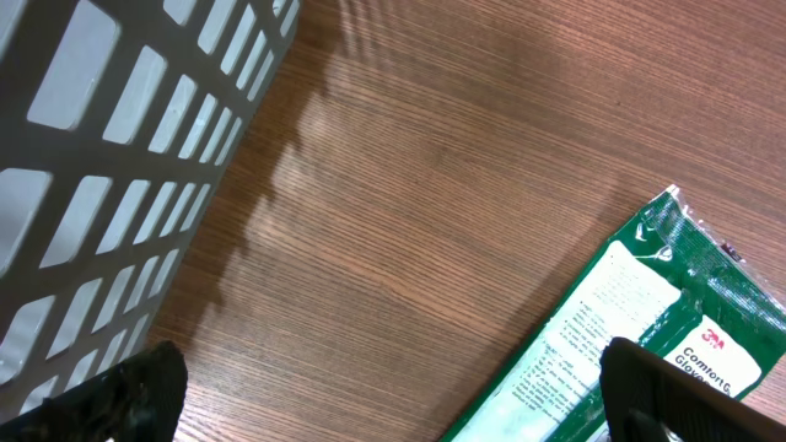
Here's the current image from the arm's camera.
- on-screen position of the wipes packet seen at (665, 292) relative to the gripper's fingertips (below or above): above
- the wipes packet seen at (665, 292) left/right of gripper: right
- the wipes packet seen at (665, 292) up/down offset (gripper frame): down by 76 millimetres
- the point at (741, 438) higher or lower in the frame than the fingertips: lower
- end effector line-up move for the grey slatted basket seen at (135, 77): left by 65 millimetres, up by 61 millimetres
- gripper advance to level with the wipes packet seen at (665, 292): 132 millimetres
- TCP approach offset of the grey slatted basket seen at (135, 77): 36 millimetres
